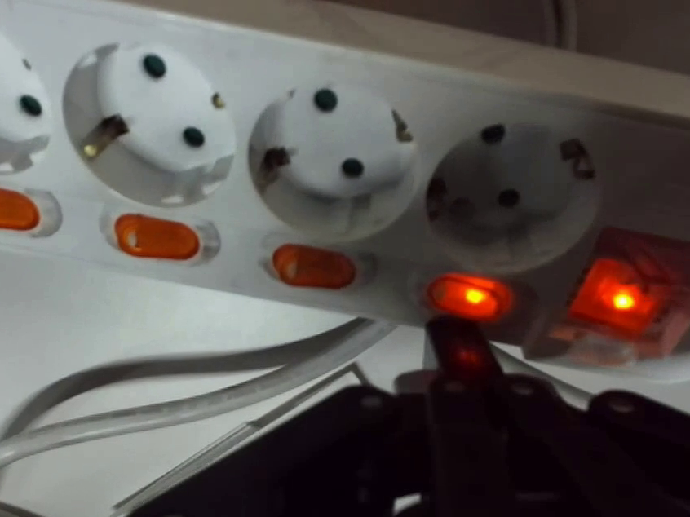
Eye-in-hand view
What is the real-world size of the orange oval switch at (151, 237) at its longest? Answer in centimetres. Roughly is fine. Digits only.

2

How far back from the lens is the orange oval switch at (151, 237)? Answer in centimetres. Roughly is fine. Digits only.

15

